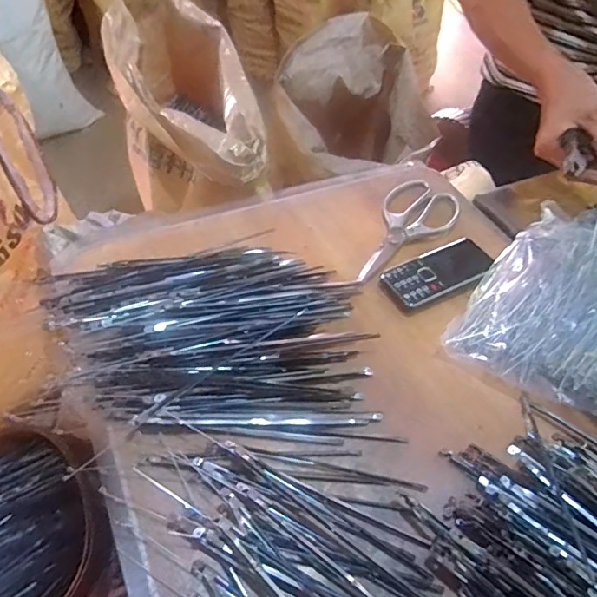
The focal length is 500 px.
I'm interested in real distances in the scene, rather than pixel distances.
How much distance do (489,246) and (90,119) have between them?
5.269 ft

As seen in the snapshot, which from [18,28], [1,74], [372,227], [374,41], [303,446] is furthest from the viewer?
[18,28]

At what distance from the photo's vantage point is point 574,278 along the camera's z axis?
1.618 ft

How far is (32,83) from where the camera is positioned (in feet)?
4.93

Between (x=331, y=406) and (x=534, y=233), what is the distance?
314 mm

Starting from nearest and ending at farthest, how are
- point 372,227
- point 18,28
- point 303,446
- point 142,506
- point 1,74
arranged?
point 142,506, point 303,446, point 372,227, point 1,74, point 18,28

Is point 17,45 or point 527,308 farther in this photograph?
point 17,45

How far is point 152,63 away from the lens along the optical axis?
0.99m

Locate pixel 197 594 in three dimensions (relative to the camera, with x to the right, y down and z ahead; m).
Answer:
(-0.066, 0.192, 0.322)

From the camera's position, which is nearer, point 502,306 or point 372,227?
point 502,306

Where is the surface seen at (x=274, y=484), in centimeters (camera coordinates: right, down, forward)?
(-1.8, 13.8, 36.9)

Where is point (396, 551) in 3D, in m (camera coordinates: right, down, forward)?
(0.069, 0.178, 0.349)

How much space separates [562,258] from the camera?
0.52 m

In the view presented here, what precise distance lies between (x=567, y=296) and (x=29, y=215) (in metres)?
0.76

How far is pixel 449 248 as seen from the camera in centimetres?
53.8

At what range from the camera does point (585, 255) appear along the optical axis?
1.686 ft

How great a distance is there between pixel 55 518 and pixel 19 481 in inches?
3.86

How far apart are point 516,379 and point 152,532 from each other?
326mm

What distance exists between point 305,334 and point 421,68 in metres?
1.76

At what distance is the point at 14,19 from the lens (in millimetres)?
1380

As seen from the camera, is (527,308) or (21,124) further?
(21,124)

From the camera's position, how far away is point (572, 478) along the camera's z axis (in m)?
0.36

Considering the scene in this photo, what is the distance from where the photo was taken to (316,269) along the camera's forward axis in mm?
514
